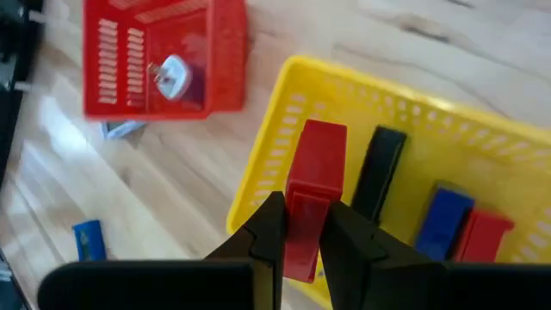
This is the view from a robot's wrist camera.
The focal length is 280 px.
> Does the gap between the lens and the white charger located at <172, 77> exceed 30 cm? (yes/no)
No.
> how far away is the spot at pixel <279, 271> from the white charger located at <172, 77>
19.2 cm.
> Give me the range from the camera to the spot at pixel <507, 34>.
14.8 cm.
